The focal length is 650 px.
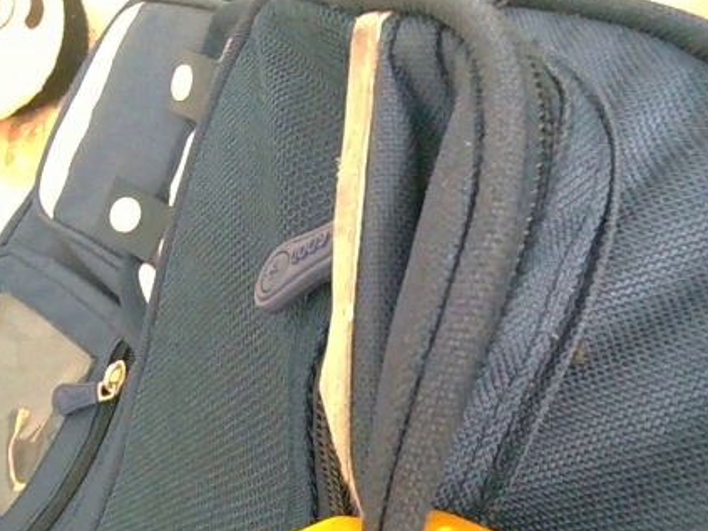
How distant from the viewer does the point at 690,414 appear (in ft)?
0.304

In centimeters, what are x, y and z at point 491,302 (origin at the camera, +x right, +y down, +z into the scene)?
(1.6, 0.4, 7.4)

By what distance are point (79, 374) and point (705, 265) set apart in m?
0.263

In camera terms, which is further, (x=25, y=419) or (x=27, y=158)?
(x=27, y=158)

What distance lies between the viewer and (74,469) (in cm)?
27.7

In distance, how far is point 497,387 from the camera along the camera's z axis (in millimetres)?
92

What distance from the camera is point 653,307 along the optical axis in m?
0.097

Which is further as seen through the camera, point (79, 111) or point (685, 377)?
point (79, 111)

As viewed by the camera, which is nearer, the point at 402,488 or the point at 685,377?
the point at 402,488

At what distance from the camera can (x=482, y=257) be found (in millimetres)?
75

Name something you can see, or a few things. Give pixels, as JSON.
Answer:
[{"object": "clear window", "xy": [7, 394]}]

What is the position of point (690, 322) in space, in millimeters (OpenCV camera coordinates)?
(51, 9, 96)

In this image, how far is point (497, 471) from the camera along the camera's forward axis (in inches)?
3.73

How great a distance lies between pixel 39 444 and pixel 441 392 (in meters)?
0.268

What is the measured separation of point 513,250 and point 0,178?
1.397ft

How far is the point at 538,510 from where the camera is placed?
3.77 inches

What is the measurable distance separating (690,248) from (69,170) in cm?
28.7

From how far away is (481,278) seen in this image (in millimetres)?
74
